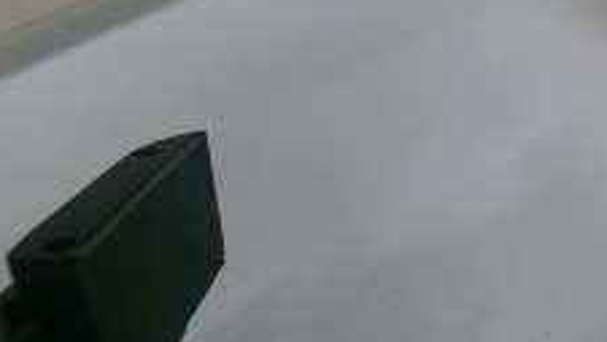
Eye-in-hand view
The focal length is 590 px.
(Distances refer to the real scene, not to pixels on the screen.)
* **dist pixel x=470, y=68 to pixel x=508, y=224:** 47 mm
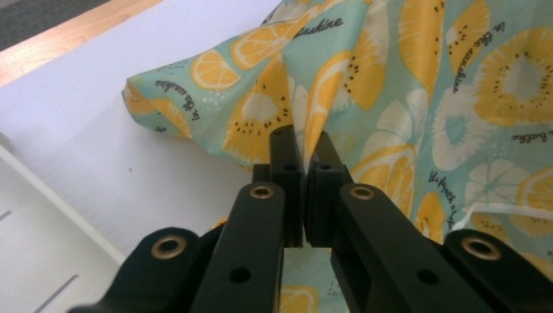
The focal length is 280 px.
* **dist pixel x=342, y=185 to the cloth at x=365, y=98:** 53 mm
